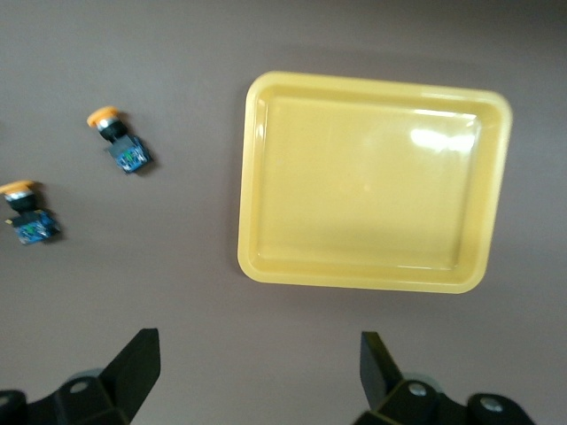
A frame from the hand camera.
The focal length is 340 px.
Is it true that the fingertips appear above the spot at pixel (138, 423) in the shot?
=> Yes.
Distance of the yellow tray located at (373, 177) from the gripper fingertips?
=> I estimate 34.1 cm.
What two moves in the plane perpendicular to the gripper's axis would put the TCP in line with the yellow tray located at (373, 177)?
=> The gripper should go 13.1 cm right and 7.4 cm up.
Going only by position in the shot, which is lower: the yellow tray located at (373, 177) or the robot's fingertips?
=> In the shot, the robot's fingertips appear lower than the yellow tray located at (373, 177).
